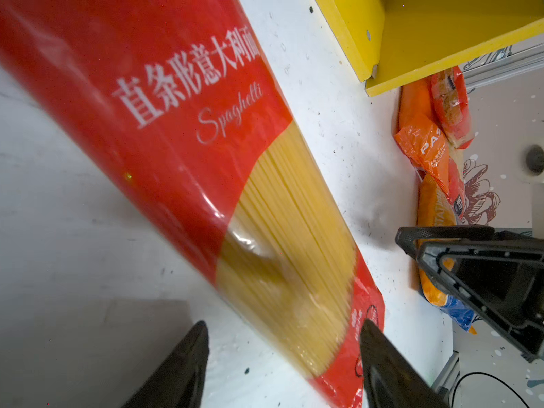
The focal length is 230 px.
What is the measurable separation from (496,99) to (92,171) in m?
0.92

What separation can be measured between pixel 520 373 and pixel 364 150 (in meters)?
0.68

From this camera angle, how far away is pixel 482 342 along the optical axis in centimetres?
55.3

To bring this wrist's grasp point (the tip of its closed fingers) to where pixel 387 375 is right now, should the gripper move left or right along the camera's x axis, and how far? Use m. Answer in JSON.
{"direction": "right", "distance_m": 0.031}

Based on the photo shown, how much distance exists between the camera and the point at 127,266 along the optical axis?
0.09 m

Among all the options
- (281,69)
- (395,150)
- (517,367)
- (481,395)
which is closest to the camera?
(281,69)

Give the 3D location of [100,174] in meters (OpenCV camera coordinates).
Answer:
(-0.059, -0.009, 0.082)

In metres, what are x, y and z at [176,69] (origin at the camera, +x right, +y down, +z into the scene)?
(-0.030, -0.039, 0.073)

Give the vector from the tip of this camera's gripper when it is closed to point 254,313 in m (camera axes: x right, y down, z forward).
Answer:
(-0.011, -0.002, 0.012)

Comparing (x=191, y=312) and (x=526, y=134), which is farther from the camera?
(x=526, y=134)

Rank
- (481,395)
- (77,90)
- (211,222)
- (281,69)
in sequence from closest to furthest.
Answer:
(77,90) → (211,222) → (281,69) → (481,395)

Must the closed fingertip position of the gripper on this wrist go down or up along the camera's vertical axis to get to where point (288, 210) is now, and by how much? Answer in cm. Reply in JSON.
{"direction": "up", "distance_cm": 4.6}

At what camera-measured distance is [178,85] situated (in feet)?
0.24

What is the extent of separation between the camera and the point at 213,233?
87mm

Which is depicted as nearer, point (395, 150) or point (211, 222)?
point (211, 222)

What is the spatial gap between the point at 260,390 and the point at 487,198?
2.484 feet

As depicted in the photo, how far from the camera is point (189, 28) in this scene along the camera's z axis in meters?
0.07

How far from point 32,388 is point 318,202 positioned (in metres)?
0.12

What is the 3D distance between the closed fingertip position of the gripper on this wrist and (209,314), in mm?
34

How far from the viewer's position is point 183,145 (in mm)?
75

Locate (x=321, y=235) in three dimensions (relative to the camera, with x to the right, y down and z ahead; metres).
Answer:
(0.027, 0.015, 0.122)

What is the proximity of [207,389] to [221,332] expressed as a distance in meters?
0.02

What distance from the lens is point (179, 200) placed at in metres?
0.08

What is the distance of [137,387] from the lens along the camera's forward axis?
87 mm

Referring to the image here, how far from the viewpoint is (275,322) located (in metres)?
0.11

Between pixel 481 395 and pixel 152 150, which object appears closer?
pixel 152 150

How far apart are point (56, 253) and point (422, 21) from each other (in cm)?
32.4
